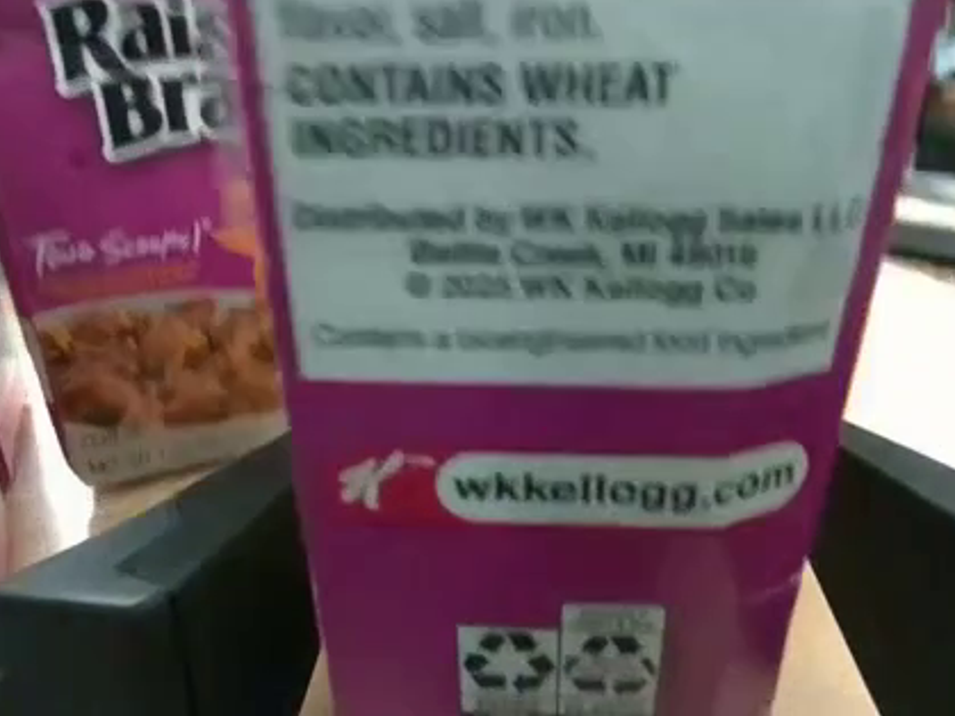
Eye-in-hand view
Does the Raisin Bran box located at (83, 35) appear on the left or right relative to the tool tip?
Left.

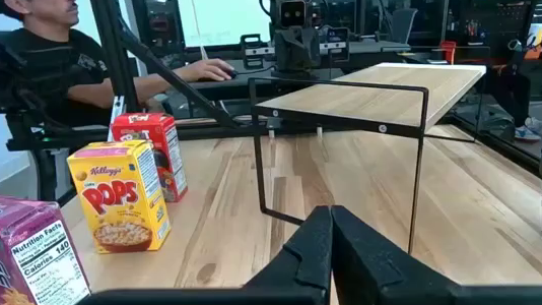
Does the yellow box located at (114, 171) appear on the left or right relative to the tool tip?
Left.

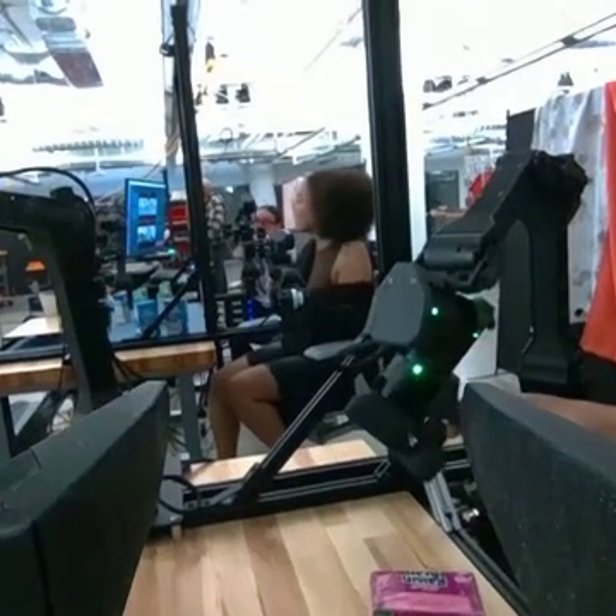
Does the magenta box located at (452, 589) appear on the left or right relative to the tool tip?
Right.

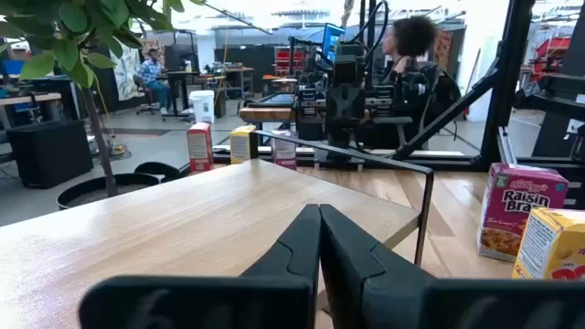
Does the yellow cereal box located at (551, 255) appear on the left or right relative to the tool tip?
Right.

